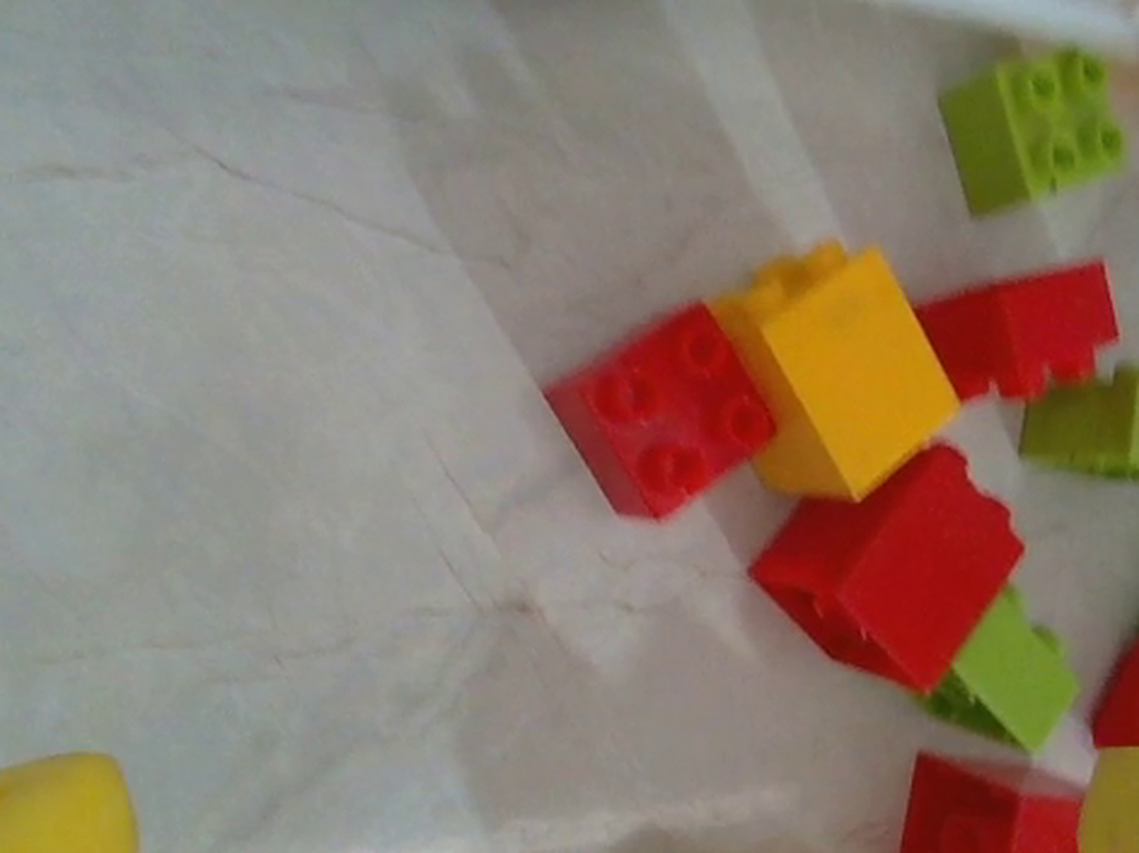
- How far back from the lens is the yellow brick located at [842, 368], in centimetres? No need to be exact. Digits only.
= 18
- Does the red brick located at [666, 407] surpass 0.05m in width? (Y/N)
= N
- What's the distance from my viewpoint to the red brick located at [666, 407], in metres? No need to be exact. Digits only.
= 0.18
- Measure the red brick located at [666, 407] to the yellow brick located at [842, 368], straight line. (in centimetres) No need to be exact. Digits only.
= 3
